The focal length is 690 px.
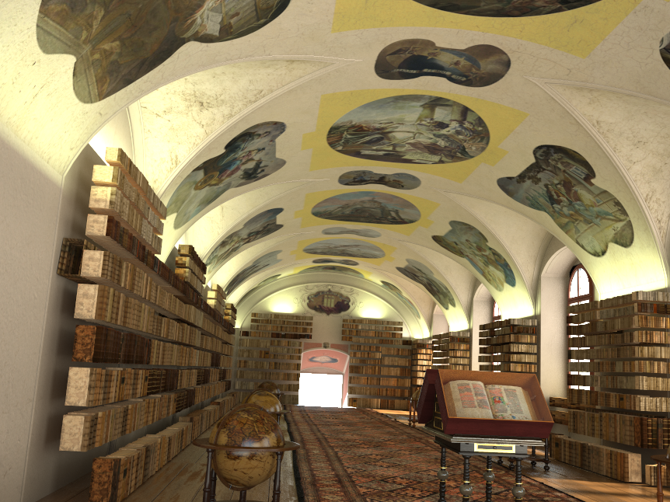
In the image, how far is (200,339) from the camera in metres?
20.7

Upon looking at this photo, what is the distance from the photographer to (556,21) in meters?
10.5

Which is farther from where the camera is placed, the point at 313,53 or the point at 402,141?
the point at 402,141

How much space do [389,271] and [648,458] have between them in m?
20.8

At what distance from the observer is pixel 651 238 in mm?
14540

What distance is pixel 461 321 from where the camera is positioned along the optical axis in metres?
30.9

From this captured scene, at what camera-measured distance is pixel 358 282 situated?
3956cm

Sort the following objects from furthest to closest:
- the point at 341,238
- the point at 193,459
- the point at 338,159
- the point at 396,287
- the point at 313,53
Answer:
the point at 396,287
the point at 341,238
the point at 338,159
the point at 193,459
the point at 313,53

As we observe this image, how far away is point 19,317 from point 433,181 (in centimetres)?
1357

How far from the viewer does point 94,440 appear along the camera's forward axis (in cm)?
935

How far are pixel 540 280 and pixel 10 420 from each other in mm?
17500

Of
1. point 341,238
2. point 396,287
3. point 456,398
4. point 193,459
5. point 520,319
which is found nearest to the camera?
point 456,398

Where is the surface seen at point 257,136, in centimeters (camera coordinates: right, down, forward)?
(-163, -242, 1462)

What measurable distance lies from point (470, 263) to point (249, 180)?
10.9m

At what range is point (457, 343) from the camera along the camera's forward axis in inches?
1155

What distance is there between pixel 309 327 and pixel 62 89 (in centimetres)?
3159

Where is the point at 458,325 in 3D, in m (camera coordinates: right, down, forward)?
(5.69, 3.40, 31.43)

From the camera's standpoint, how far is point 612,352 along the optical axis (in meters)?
14.9

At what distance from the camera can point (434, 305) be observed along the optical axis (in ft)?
123

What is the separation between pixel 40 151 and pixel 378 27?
5.64 meters

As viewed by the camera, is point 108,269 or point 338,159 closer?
point 108,269

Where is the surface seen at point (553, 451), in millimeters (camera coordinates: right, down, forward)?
(5413, 4969, 16876)

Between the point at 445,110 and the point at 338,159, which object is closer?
the point at 445,110
